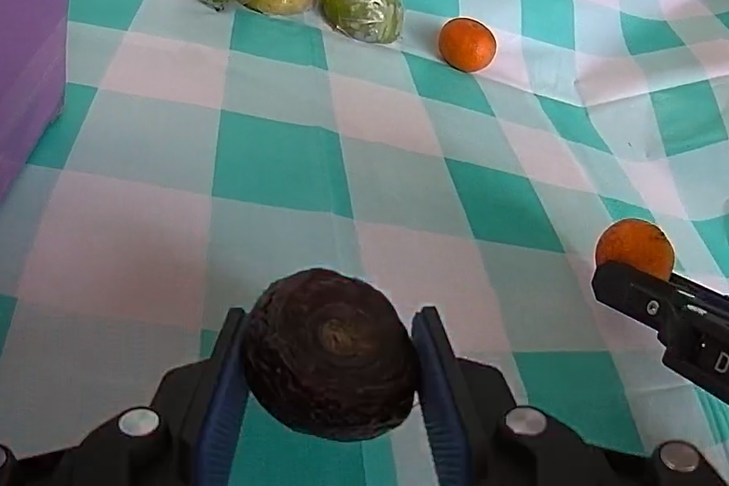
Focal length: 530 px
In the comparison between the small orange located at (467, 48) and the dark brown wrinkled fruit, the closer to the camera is the dark brown wrinkled fruit.
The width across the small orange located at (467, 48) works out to 41 mm.
